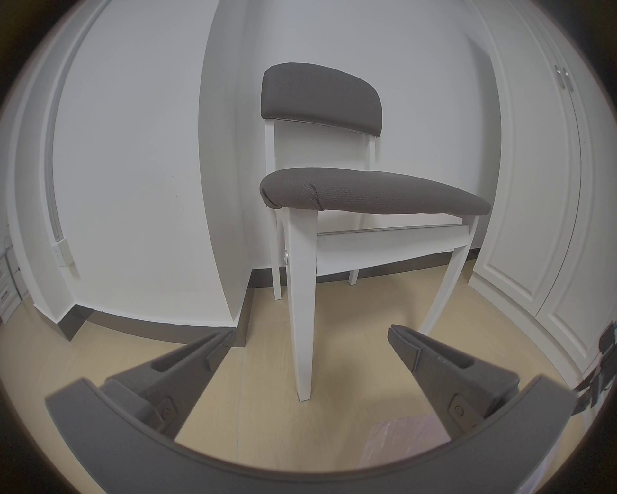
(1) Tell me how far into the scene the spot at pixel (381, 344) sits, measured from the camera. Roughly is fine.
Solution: Roughly 43cm
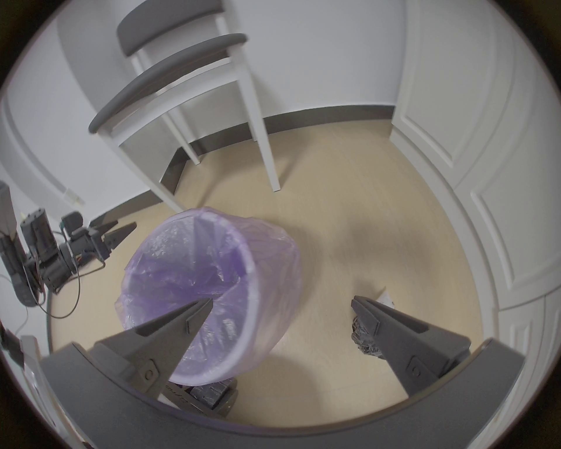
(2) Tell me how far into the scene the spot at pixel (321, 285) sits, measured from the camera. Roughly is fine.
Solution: Roughly 35cm
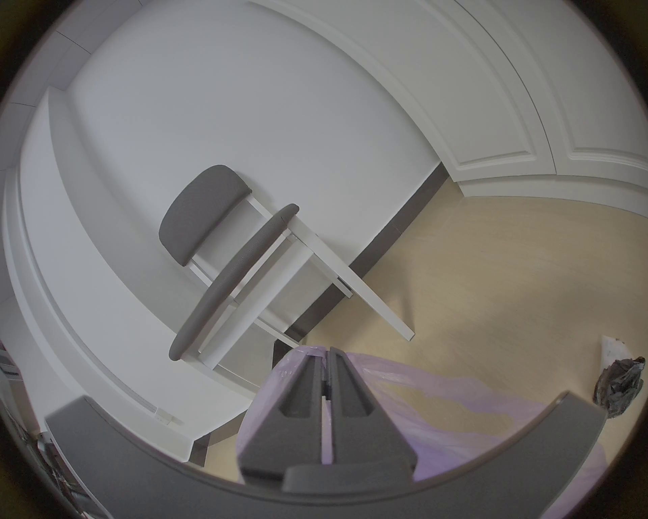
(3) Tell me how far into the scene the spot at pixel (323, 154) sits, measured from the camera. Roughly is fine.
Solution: Roughly 65cm
